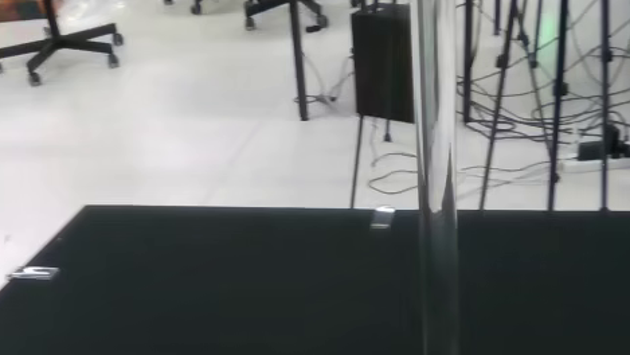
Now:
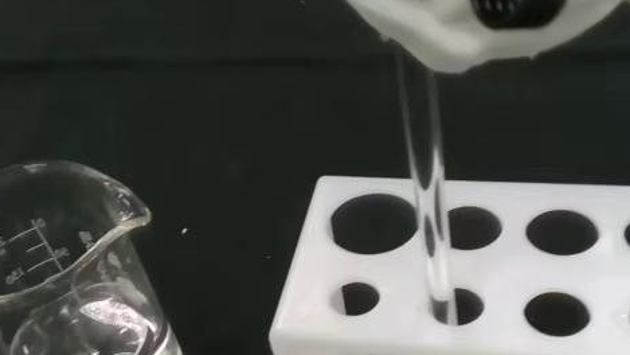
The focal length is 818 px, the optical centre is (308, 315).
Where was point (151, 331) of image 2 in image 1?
out of view
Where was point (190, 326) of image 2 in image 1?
out of view
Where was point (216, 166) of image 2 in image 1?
out of view
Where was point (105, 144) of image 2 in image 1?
out of view
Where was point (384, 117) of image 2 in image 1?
out of view
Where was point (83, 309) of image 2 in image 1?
out of view
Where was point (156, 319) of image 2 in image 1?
out of view
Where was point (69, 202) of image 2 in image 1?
out of view
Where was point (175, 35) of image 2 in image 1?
out of view
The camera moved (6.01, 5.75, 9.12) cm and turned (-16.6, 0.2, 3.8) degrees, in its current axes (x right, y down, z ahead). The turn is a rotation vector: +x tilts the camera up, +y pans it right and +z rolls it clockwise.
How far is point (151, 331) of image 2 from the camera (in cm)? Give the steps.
Same point in image 1: out of view, so can't triangulate
Depth ≈ 31.7 cm
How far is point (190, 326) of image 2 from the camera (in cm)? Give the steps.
Same point in image 1: out of view, so can't triangulate
Depth ≈ 37.0 cm
